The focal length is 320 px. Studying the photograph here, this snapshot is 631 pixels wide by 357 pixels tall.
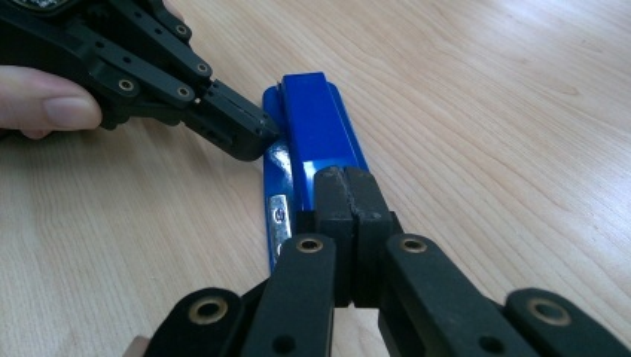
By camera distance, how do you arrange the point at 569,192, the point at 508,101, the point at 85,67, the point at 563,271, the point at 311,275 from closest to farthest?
1. the point at 311,275
2. the point at 85,67
3. the point at 563,271
4. the point at 569,192
5. the point at 508,101

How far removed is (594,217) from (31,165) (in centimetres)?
30.6

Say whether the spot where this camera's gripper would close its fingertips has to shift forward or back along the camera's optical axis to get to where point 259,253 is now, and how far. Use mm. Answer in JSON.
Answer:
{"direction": "forward", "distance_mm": 41}

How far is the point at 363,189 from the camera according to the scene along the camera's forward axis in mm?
90

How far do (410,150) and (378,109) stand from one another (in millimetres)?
37

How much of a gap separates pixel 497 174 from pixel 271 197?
0.127 meters

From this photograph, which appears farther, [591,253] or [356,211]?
[591,253]

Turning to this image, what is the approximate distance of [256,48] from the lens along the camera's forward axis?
245 mm

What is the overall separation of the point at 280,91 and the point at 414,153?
8.7 cm

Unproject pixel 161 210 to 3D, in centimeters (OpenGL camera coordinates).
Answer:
(-7.8, -1.6, -16.5)

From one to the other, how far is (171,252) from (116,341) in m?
0.041

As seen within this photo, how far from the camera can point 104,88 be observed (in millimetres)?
119

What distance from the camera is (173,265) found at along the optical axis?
14.9 cm

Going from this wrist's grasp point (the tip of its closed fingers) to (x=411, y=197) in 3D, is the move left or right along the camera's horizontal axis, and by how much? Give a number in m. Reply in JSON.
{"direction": "right", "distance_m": 0.043}

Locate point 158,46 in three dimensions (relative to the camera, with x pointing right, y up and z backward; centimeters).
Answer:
(-6.8, 5.8, -14.1)

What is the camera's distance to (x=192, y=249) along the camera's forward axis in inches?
6.06

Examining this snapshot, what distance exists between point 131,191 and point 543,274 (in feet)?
0.687

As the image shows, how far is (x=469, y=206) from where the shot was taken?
17.0 centimetres

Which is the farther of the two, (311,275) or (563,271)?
(563,271)

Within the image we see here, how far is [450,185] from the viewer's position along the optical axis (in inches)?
6.97

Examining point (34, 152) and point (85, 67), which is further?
point (34, 152)

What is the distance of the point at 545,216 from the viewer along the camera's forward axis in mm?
167

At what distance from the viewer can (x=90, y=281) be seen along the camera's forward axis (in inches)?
5.66

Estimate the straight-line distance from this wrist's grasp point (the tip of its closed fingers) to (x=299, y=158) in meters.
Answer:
0.023

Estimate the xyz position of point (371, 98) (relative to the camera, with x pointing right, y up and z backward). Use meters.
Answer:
(0.038, 0.053, -0.214)

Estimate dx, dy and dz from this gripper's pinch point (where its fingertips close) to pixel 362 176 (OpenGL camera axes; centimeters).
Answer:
(0.6, 0.9, 1.5)

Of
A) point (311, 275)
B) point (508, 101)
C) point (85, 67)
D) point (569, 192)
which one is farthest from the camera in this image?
point (508, 101)
